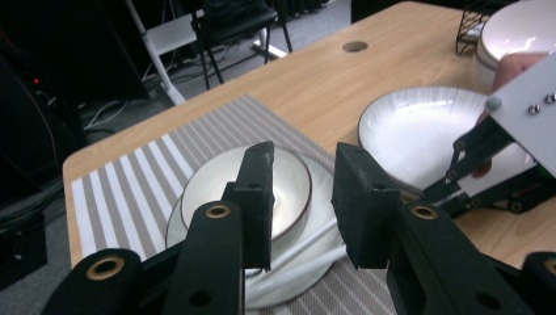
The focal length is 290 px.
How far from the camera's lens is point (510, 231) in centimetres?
25.6

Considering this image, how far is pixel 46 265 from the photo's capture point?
1.077 meters

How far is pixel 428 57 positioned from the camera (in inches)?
19.28

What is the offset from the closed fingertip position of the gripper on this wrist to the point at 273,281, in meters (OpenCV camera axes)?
(-0.013, 0.093, 0.117)

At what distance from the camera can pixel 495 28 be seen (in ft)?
1.114

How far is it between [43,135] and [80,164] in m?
1.026

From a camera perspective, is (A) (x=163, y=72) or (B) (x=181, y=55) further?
(B) (x=181, y=55)

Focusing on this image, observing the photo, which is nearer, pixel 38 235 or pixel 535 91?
pixel 535 91

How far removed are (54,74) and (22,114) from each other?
0.715m

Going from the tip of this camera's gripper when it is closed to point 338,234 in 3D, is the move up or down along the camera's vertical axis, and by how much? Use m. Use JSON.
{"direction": "down", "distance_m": 0.061}

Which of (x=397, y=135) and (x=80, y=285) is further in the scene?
(x=397, y=135)

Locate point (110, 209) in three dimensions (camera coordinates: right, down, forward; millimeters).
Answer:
(-212, 65, 359)

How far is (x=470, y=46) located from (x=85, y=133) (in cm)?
193.6

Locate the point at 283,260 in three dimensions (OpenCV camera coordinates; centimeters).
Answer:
(0.5, 8.5, 23.7)

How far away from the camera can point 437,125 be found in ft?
1.154

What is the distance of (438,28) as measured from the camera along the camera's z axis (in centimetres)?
56.0

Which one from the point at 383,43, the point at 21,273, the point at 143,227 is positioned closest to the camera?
the point at 143,227

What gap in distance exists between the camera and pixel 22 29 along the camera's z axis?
1496 millimetres

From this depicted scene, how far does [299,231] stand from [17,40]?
199.0cm

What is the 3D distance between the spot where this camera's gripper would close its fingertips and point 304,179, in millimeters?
143

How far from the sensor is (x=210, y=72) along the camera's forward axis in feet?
6.331

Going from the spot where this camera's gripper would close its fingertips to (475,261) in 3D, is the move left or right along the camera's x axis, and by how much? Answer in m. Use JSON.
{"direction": "right", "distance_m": 0.028}

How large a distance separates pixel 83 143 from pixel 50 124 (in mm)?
290

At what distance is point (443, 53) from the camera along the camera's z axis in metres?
0.490

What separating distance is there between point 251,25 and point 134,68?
665 mm

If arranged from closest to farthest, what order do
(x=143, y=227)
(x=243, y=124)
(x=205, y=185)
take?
(x=205, y=185) < (x=143, y=227) < (x=243, y=124)

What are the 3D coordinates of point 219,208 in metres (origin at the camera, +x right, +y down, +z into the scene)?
(-0.014, 0.012, 0.071)
